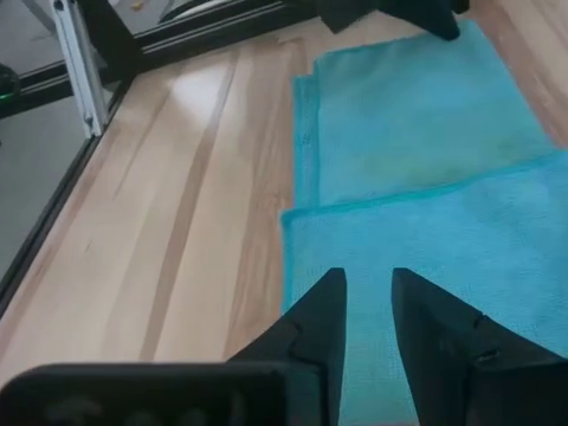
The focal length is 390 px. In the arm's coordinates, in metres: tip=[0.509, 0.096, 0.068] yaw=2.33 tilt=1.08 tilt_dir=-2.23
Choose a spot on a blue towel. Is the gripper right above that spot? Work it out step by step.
Blue towel: at (415, 118)
Going straight down, the gripper lands at: (404, 369)
Gap right in the image ≈ 0.028 m
Gap up in the image ≈ 0.165 m
Image right, in the arm's axes = (cos(yaw), sin(yaw)) = (cos(2.33), sin(2.33)) = (-0.688, 0.725)
Image up, in the arm's axes = (-sin(yaw), cos(yaw)) = (-0.725, -0.688)
Move = gap right × image right + gap up × image up = 0.028 × (-0.688, 0.725) + 0.165 × (-0.725, -0.688) = (-0.139, -0.093) m
Target = tip + move = (0.509, 0.096) + (-0.139, -0.093) = (0.370, 0.003) m
Length of the move = √((-0.139)² + (-0.093)²) = 0.167 m
Lined up (within 0.02 m)? 0.167 ≥ 0.02, so no
